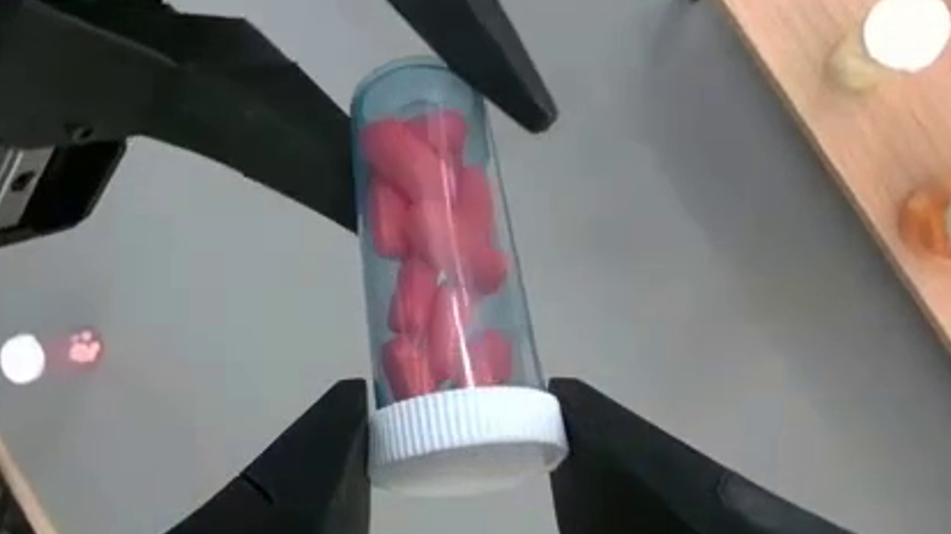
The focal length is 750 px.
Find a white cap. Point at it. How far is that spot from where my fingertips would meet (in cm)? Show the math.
Where the fingertips would meet: at (479, 422), depth ≈ 10.9 cm
White cap: at (463, 431), depth ≈ 8.3 cm
Forward = object depth - fingertip depth = 8.3 - 10.9 = -2.6 cm
Right of the fingertips ≈ -0.4 cm
Down from the fingertips ≈ -0.3 cm
Distance = √(forward² + right² + down²) = √((-2.6)² + (-0.4)² + (-0.3)²) = 2.6 cm
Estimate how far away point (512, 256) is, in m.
0.103
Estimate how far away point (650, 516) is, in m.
0.071
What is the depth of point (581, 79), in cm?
38.8
